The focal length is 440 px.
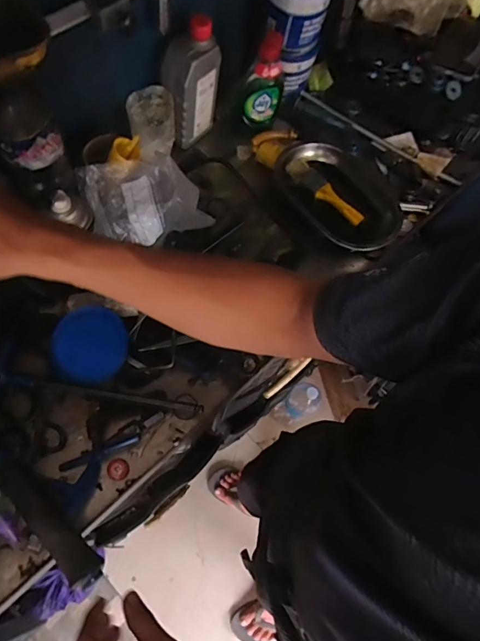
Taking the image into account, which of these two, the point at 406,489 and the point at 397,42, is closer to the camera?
the point at 406,489

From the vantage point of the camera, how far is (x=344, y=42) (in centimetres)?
78.0

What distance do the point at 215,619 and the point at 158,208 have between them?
3.885 feet

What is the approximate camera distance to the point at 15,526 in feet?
1.599

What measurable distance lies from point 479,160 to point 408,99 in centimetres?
16.9

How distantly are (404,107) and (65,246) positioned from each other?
69.4 centimetres

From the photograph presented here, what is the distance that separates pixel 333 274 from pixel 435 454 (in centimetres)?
49.2

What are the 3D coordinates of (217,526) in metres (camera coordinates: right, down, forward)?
(-0.070, 0.630, 1.295)

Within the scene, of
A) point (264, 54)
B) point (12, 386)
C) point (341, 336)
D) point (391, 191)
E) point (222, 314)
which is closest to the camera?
point (341, 336)

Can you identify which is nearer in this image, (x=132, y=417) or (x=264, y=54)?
(x=132, y=417)

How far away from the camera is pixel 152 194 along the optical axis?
0.615 metres

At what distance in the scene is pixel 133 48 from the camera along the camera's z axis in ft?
2.021

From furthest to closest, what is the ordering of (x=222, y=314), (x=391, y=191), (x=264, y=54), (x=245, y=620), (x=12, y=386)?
(x=245, y=620) > (x=391, y=191) > (x=264, y=54) > (x=12, y=386) > (x=222, y=314)

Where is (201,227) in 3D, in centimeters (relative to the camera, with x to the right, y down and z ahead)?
(-6.1, -14.0, 68.0)

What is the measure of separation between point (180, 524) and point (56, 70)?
117.5 cm

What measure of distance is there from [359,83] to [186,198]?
0.397 m

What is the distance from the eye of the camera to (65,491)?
0.499m

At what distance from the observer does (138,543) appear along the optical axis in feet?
4.044

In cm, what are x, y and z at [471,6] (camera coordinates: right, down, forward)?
(41.7, -56.8, 88.0)

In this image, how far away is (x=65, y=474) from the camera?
1.747 ft

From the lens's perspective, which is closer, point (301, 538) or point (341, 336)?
point (341, 336)

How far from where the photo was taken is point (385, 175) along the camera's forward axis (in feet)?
2.560

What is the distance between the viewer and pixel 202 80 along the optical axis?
2.177ft
